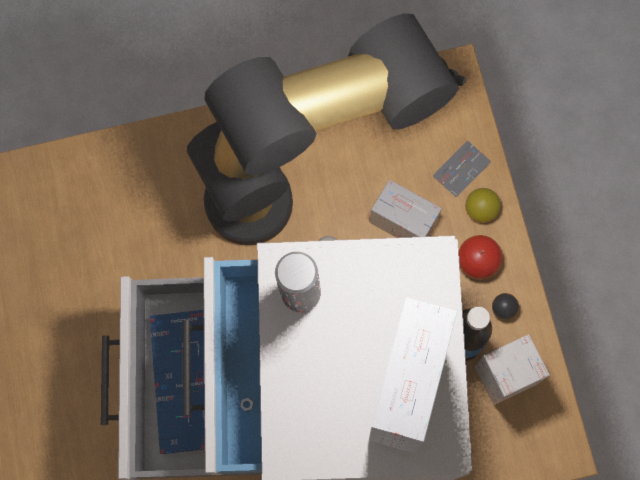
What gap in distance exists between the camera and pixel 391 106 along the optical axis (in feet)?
4.952

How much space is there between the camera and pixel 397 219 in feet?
5.706

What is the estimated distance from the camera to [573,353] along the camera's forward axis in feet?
7.865

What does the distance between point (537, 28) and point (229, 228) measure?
44.19 inches

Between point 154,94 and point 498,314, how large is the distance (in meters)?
1.143

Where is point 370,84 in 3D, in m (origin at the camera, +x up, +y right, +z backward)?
(0.209, 0.068, -1.500)

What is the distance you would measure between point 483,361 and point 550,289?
81.5cm

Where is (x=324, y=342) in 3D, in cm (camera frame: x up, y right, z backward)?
(-13.5, 0.6, -146.5)

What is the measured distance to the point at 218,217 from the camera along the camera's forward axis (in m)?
1.799

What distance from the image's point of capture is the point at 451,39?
257.9cm

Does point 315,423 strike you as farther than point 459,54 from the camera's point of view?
No

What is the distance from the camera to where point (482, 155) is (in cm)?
184.7

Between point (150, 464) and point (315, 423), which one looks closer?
point (315, 423)

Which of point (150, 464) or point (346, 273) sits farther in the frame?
point (150, 464)

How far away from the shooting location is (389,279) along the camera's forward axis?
1.482 m

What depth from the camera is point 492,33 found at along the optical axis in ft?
8.465

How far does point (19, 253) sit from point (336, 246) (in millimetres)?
615
